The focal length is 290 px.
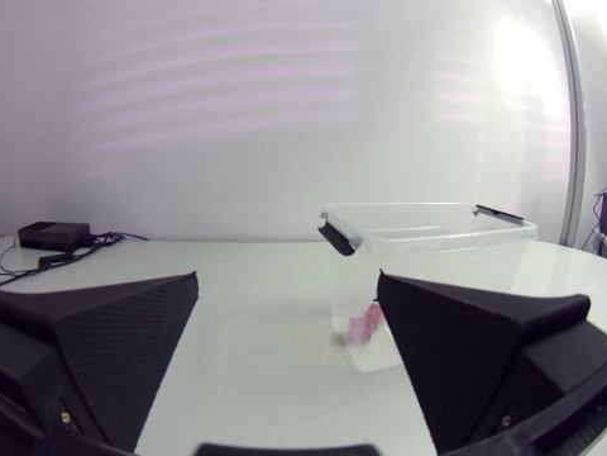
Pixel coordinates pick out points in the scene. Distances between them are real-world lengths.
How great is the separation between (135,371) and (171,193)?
30.49 inches

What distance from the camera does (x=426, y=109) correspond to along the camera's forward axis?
785mm

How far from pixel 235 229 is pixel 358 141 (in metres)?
0.434

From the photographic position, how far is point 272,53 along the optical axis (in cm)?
68.6

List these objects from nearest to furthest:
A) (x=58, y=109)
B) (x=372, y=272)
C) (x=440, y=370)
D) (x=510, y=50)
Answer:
(x=440, y=370) < (x=372, y=272) < (x=58, y=109) < (x=510, y=50)

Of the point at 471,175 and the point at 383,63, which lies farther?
the point at 471,175

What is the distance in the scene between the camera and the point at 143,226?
0.760 metres

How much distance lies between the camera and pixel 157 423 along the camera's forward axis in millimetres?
212

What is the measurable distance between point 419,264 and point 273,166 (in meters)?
0.579

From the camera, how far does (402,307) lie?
0.090 meters

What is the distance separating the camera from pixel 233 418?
0.788 feet

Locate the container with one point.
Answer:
(431, 234)

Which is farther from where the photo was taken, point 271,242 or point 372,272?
point 271,242

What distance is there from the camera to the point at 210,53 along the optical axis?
660mm

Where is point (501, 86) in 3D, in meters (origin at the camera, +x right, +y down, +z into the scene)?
(0.764, -0.511, 0.798)

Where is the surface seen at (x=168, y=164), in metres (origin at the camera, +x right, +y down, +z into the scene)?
(-0.377, -0.175, 0.726)

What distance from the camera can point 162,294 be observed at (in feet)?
0.252

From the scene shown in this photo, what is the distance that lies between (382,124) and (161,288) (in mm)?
821
